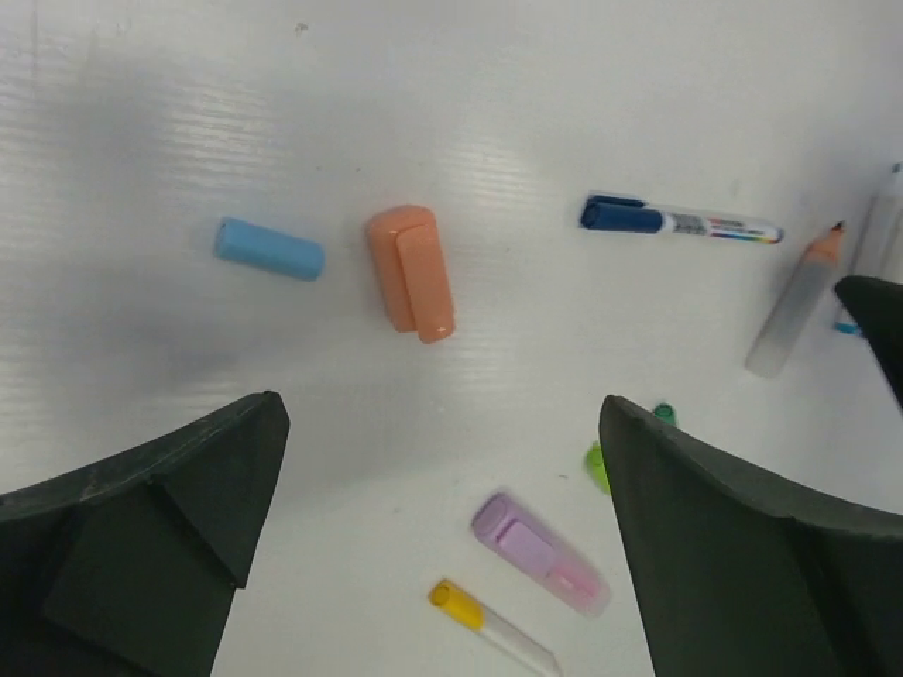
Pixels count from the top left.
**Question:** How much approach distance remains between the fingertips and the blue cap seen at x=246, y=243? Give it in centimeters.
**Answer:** 4.1 centimeters from the fingertips.

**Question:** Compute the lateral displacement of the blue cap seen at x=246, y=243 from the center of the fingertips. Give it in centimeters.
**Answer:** My estimate is 5.7 centimeters left.

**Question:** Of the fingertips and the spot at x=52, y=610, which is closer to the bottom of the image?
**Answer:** The spot at x=52, y=610 is closer to the bottom edge than the fingertips.

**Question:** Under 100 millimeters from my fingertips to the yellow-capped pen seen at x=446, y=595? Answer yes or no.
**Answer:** No

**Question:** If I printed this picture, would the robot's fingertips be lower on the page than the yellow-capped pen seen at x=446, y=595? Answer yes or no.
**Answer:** No.

